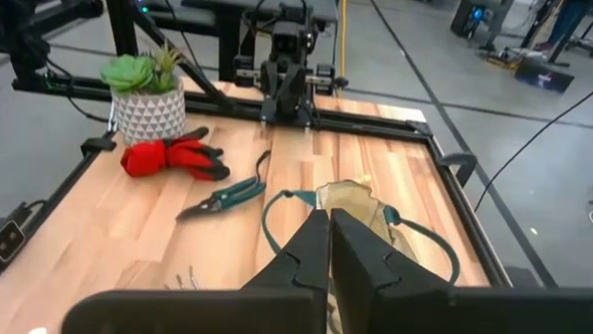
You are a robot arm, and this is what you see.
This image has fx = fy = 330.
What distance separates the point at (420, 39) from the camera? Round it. 4.4m.
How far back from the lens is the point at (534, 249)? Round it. 1.8m.
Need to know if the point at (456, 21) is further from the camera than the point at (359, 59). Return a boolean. True
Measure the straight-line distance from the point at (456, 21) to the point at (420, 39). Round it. 0.9m.
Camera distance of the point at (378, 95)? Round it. 3.0m.
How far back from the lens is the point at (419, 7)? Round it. 5.7m.
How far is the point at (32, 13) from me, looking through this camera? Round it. 0.7m.
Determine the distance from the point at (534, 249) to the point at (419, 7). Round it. 5.2m.
